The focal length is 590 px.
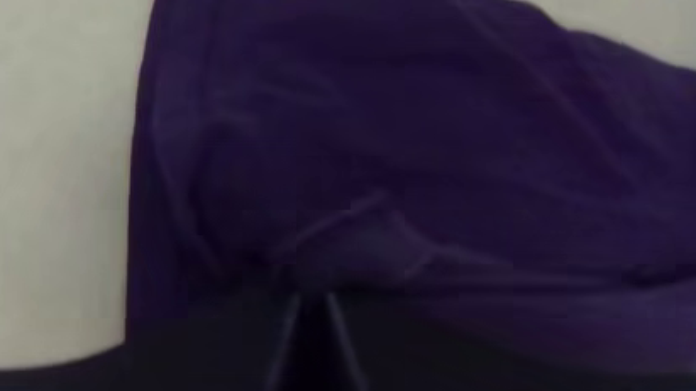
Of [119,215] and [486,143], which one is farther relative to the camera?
[486,143]

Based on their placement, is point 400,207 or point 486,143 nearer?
point 400,207

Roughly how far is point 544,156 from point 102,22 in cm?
21.7

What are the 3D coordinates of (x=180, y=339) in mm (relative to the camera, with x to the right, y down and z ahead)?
(-21, 19, 70)

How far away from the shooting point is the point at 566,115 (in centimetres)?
29.8

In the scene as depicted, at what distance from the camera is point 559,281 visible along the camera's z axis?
277 mm

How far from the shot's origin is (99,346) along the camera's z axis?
192mm

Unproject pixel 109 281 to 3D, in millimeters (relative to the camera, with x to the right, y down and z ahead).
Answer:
(-86, 33, 198)

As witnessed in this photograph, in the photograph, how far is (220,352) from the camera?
0.220 feet

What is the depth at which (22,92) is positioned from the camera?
0.631 ft

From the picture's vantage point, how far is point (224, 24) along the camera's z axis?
8.27 inches

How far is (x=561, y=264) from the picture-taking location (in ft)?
0.920

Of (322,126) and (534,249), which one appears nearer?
(322,126)

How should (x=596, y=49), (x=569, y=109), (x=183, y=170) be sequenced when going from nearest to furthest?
(x=183, y=170), (x=569, y=109), (x=596, y=49)

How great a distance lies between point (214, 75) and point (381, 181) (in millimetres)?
76

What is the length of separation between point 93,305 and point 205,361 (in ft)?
0.498

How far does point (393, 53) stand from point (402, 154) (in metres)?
0.043

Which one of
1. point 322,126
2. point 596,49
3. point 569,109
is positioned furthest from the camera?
point 596,49

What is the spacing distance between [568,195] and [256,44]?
0.588 ft

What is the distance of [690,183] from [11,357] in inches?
16.03

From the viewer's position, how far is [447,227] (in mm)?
245

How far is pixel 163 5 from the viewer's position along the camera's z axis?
220 millimetres

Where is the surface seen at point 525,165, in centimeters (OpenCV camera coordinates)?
(8.7, -1.4, 27.7)
